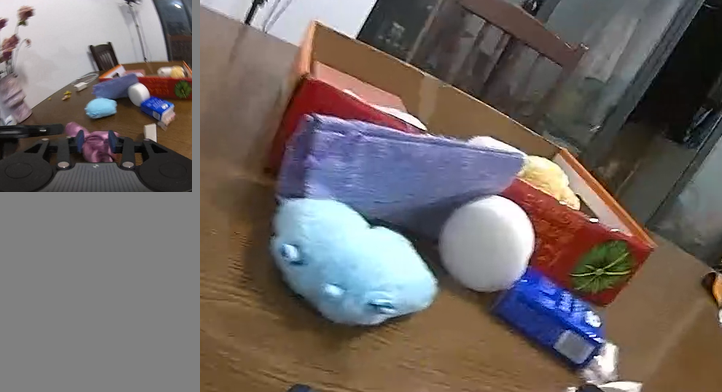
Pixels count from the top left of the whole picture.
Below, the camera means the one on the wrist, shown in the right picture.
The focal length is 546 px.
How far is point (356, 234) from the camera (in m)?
0.262
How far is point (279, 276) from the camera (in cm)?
26.6
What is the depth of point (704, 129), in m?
2.471
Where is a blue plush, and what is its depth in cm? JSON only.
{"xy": [349, 271], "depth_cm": 24.6}
